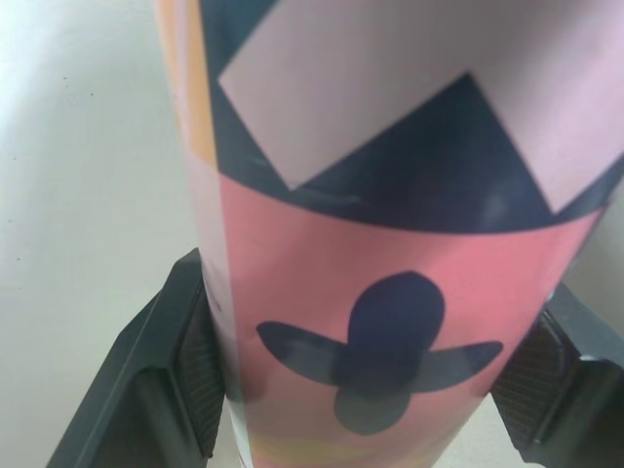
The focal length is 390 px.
What's the camera's distance to point (51, 64)?

roughly 0.182 meters

Tell me the distance between the camera and point (321, 418).

roughly 0.061 meters

How far is point (51, 64) away from point (71, 84)?

roughly 0.018 meters

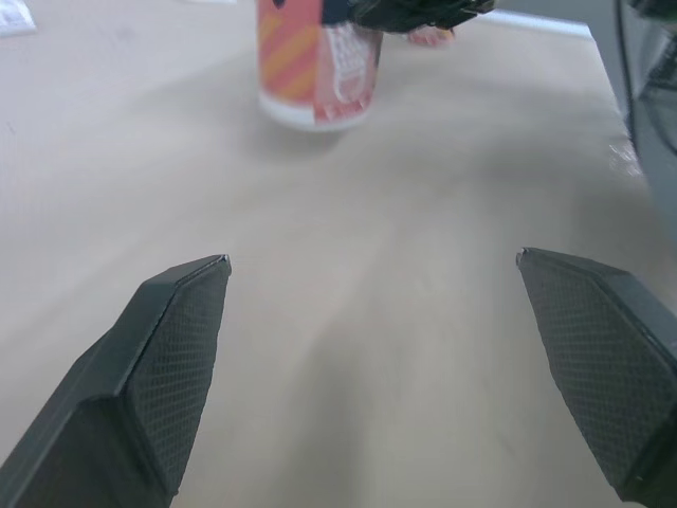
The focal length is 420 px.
What's the camera's distance to point (603, 350)?

roughly 0.070 meters

Tell me the distance between the camera and point (377, 46).

roughly 0.238 meters

How far is point (407, 336) away from point (324, 421)?

roughly 0.055 meters

